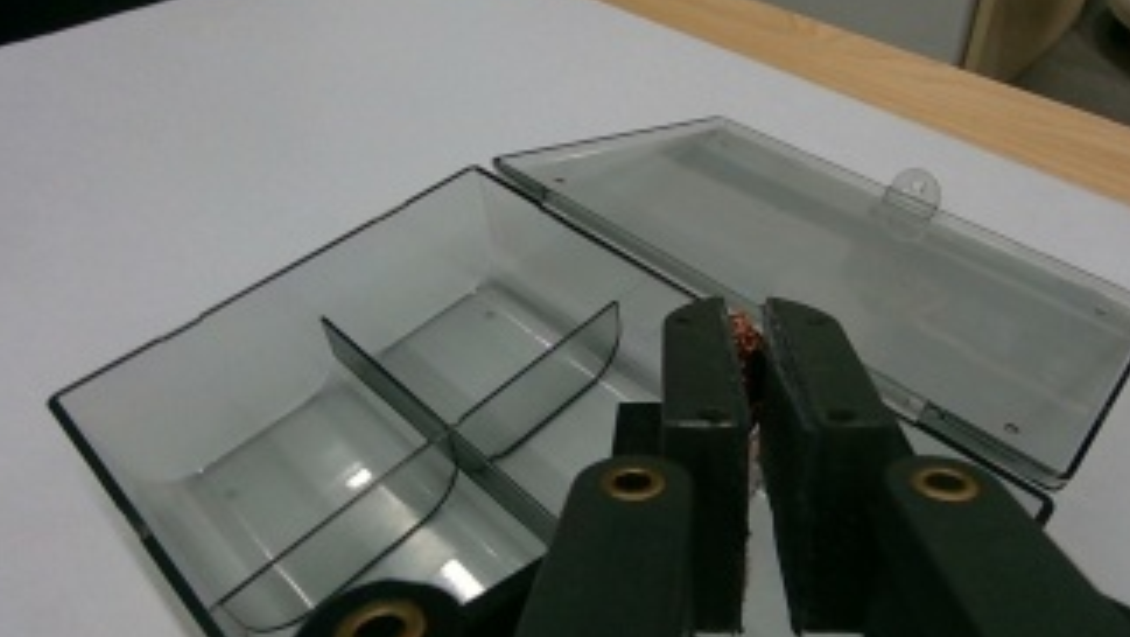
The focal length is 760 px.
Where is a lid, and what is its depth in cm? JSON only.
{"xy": [998, 341], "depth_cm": 23.3}
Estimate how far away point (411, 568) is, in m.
0.184
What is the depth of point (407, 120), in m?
0.331
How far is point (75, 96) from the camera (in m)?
0.353
